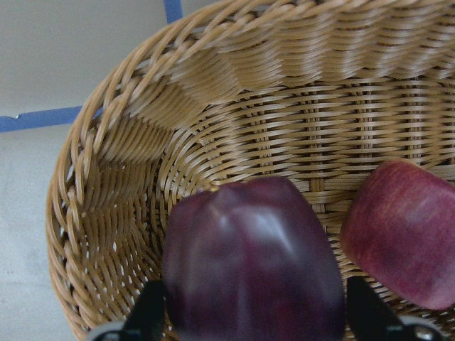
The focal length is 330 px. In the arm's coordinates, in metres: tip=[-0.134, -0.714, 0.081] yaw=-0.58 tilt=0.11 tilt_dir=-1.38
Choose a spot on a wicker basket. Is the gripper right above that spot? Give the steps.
Wicker basket: at (306, 91)
Spot straight below the gripper: (253, 289)
Gap right in the image ≈ 0.044 m
Gap up in the image ≈ 0.095 m
Image right, in the arm's axes = (cos(yaw), sin(yaw)) = (cos(-0.58), sin(-0.58)) = (0.836, -0.548)
Image up, in the arm's axes = (-sin(yaw), cos(yaw)) = (0.548, 0.836)
Move = gap right · image right + gap up · image up = 0.044 · (0.836, -0.548) + 0.095 · (0.548, 0.836) = (0.089, 0.055) m
New position = tip + move = (-0.134, -0.714) + (0.089, 0.055) = (-0.045, -0.659) m
Length of the move = √(0.089² + 0.055²) = 0.105 m
Lined up (within 0.02 m)? 0.105 ≥ 0.02, so no
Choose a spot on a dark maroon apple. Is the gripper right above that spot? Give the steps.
Dark maroon apple: at (252, 273)
Spot straight below the gripper: (253, 289)
Gap right in the image ≈ -0.003 m
Gap up in the image ≈ 0.022 m
Image right, in the arm's axes = (cos(yaw), sin(yaw)) = (cos(-0.58), sin(-0.58)) = (0.836, -0.548)
Image up, in the arm's axes = (-sin(yaw), cos(yaw)) = (0.548, 0.836)
Move = gap right · image right + gap up · image up = -0.003 · (0.836, -0.548) + 0.022 · (0.548, 0.836) = (0.010, 0.020) m
New position = tip + move = (-0.134, -0.714) + (0.010, 0.020) = (-0.124, -0.694) m
Length of the move = √(0.010² + 0.020²) = 0.022 m
Lined up (within 0.02 m)? 0.022 ≥ 0.02, so no
